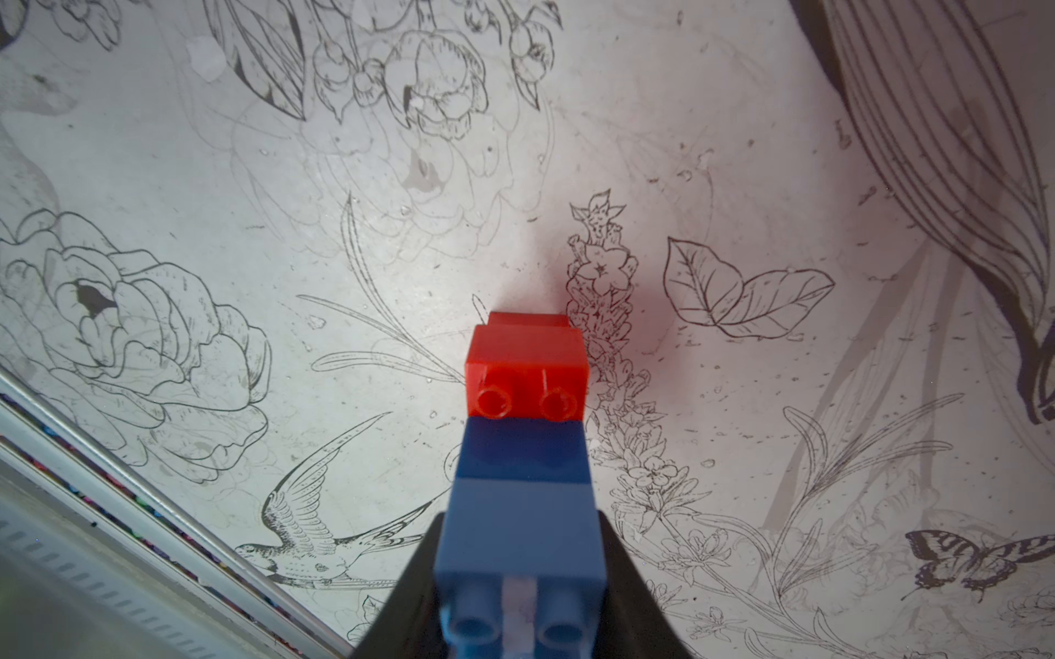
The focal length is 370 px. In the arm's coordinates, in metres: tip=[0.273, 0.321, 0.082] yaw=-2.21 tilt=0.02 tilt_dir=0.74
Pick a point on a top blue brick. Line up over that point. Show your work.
Top blue brick: pixel (511, 449)
Going straight down, the gripper lands at: (521, 534)
Gap right in the picture ~ -0.003 m
Gap up in the picture ~ 0.022 m
Picture right, in the arm's axes = (cos(yaw), sin(yaw)) = (cos(-2.21), sin(-2.21)) = (-0.597, -0.803)
Picture up, in the arm's axes = (-sin(yaw), cos(yaw)) = (0.803, -0.597)
Move = gap right * picture right + gap up * picture up = -0.003 * (-0.597, -0.803) + 0.022 * (0.803, -0.597) = (0.019, -0.011) m
Goal = tip + move = (0.273, 0.321) + (0.019, -0.011) = (0.292, 0.310) m
Distance to move = sqrt(0.019**2 + (-0.011)**2) = 0.022 m
Lined up already (within 0.02 m)? 0.022 >= 0.02, so no
